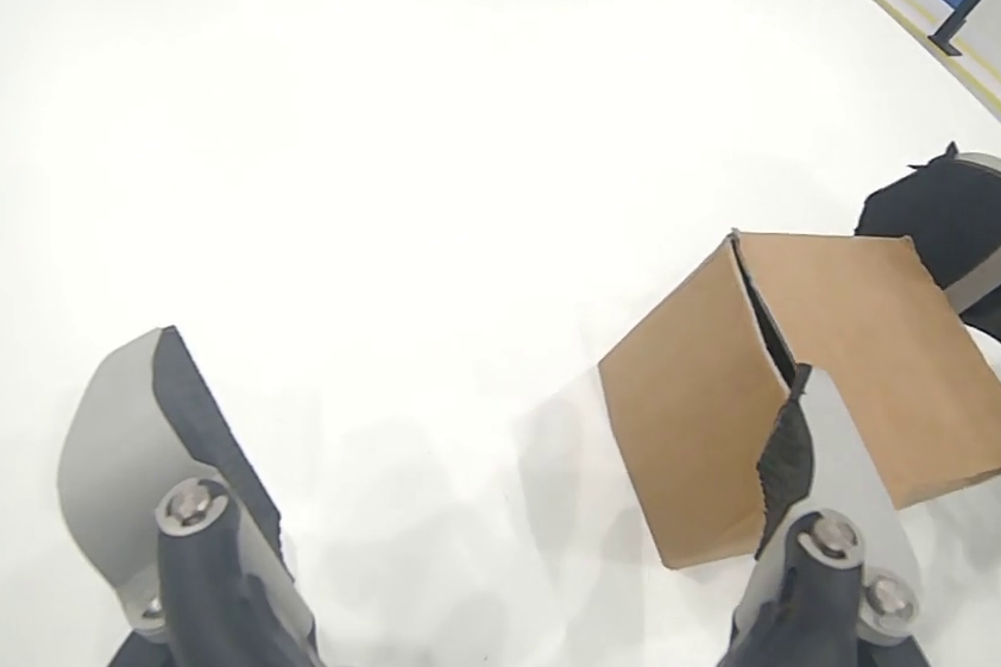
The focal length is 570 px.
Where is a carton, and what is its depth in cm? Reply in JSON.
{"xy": [858, 379], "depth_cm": 14.5}
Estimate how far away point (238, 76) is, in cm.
23.8
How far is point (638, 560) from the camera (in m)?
0.187
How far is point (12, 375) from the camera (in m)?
0.154
